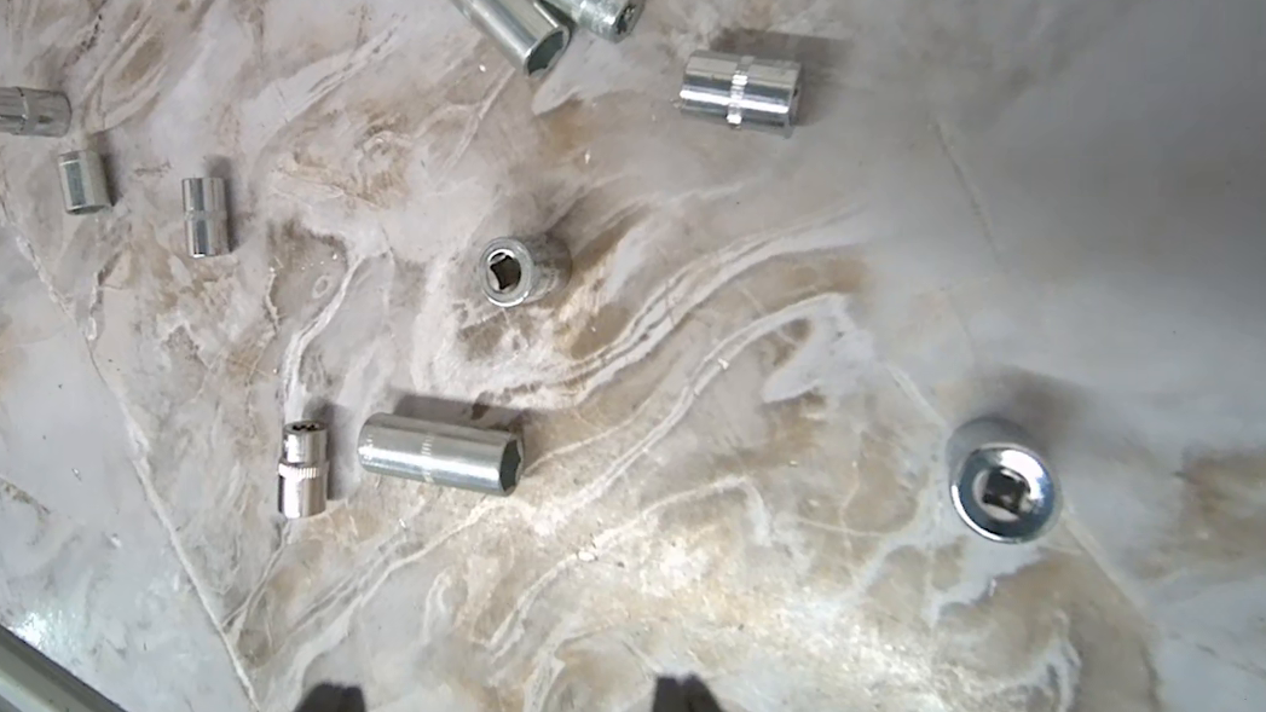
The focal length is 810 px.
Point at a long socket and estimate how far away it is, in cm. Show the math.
Pixel: (411, 449)
Edges: (359, 442), (521, 466)
Size in the image = sqrt((521 - 359)^2 + (466 - 442)^2) = 164 px
Actual size ≈ 4.9 cm
Distance = focal length * actual size / size in the image = 810 * 4.9 / 164 = 24.2 cm
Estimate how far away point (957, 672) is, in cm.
18.8
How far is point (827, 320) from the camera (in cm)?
19.6
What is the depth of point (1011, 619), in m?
0.182
